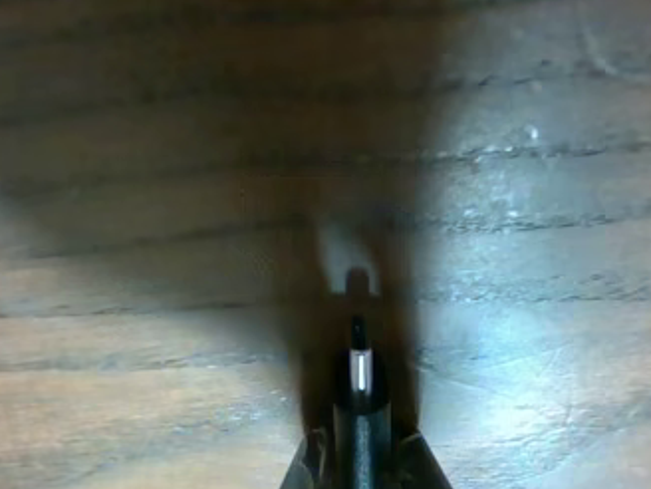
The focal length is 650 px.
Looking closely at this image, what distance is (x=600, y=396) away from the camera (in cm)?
8.4

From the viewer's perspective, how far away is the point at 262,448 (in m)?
0.093

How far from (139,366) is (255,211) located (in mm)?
29

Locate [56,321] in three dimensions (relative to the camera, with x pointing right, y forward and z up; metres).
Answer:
(-0.031, 0.075, -0.009)

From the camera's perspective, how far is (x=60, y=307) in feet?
0.239

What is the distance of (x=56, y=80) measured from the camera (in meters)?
0.054

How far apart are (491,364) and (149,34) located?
54 mm

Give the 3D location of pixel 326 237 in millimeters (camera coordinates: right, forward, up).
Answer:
(0, 66, 1)

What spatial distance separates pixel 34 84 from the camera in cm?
5.5

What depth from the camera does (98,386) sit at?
0.083 m

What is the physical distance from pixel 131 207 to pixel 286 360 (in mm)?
28

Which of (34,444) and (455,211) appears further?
(34,444)

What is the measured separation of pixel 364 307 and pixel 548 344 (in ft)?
0.077

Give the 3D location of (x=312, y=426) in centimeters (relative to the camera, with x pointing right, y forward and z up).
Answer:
(-0.2, 8.9, -2.5)

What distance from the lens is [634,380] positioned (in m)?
0.081

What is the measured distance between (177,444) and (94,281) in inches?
1.30

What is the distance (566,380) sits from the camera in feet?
0.267

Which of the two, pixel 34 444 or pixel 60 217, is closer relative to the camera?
pixel 60 217

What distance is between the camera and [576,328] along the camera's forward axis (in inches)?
2.95
